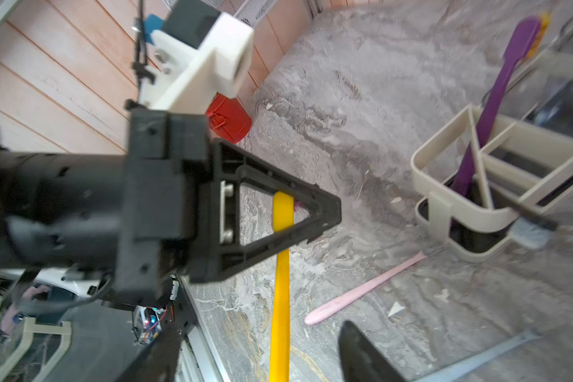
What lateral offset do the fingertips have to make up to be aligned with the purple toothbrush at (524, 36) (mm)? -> 184 mm right
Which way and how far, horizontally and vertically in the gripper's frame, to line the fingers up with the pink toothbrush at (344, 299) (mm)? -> 104 mm right and 145 mm down
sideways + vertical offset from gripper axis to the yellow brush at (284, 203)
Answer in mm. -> 12 mm right and 29 mm up
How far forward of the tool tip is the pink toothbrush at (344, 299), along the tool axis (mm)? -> 151 mm
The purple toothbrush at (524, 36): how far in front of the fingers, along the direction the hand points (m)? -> 0.134 m
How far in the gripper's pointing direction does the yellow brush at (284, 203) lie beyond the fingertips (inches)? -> 2.2 in
